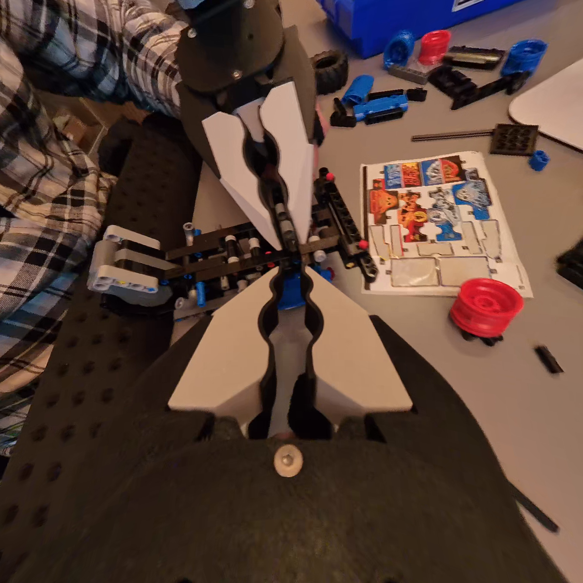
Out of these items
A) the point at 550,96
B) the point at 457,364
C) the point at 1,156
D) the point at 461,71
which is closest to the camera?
the point at 457,364

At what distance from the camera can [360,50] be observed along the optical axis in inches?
12.91

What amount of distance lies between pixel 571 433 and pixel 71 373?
0.318 meters

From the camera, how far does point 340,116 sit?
27.8 cm

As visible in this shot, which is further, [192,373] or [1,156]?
[1,156]

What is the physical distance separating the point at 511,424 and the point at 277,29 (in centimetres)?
26.7

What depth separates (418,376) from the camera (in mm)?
71

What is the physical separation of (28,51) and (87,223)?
0.193 meters

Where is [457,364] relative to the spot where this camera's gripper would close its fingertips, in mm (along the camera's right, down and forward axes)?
(103, 60, 0)

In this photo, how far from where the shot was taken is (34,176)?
0.229 m

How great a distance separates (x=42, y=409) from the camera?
0.176 m

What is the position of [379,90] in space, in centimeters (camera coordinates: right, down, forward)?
(10.7, -24.4, 29.7)

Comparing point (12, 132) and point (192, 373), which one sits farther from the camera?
point (12, 132)

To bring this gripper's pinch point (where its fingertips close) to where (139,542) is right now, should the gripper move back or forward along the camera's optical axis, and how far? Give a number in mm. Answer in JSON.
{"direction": "back", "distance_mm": 113}

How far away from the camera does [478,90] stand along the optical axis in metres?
0.247

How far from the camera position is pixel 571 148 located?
20.4cm

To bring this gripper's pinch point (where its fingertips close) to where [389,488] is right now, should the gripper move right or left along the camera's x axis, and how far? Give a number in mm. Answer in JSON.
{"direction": "right", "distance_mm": 18}

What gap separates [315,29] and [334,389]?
1.903 ft

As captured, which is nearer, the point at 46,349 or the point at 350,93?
the point at 46,349

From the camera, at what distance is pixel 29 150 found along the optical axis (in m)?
0.226

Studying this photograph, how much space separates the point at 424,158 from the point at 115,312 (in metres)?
0.291

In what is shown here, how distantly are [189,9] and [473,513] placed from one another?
0.260 metres

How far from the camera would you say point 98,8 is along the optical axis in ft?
0.872

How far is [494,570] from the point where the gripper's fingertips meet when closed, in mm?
132

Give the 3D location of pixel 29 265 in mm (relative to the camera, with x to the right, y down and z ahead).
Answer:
(-217, -22, 203)

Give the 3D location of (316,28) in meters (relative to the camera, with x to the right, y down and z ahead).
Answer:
(0.042, -0.443, 0.413)

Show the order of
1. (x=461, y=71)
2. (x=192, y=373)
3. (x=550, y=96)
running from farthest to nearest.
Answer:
(x=461, y=71)
(x=550, y=96)
(x=192, y=373)
